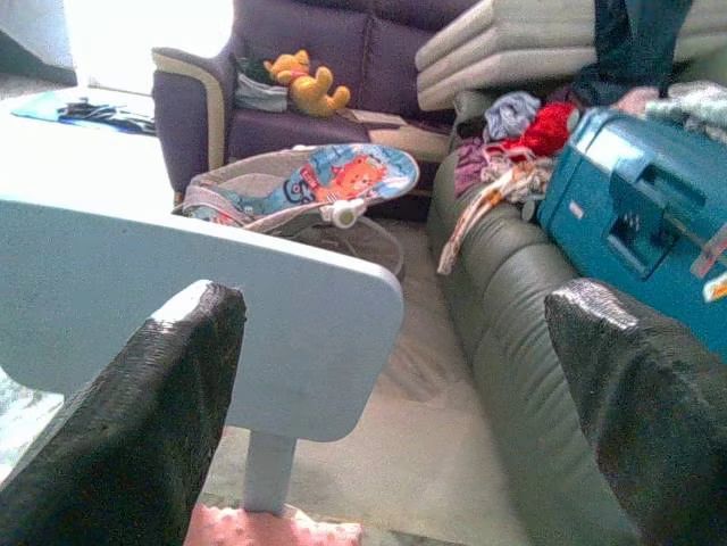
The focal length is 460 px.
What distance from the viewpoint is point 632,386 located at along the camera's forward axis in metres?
0.073

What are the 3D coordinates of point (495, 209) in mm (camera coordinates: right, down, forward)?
(317, -143, 1099)

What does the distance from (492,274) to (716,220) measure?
45.1 cm

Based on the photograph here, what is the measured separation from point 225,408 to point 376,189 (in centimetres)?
126.6

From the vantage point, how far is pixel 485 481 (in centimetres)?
96.3

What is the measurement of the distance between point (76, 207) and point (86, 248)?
34mm

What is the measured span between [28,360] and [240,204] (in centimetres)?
99.2

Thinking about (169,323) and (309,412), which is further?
(309,412)

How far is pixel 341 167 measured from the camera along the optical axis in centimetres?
146.8

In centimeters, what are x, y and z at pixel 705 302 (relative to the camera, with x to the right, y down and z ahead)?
(44.7, 4.2, 59.4)

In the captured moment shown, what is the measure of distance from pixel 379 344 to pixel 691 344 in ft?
1.117

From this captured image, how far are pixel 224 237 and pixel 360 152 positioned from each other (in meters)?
1.160

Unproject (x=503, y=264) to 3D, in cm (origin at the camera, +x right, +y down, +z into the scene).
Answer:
(30.0, -1.1, 97.9)

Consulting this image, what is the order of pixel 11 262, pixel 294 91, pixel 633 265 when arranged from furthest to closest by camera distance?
pixel 294 91
pixel 633 265
pixel 11 262

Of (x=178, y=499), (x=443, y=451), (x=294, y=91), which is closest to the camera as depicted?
(x=178, y=499)

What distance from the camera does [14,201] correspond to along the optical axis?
1.224 ft

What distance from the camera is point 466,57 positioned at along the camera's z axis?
1.459 meters

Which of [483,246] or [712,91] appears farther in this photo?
[483,246]

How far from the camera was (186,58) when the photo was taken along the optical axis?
142.4 cm

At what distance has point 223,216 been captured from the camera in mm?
1242

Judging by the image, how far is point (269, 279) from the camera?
386mm

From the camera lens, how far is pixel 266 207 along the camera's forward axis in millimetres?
1414

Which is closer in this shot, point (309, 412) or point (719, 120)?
point (309, 412)
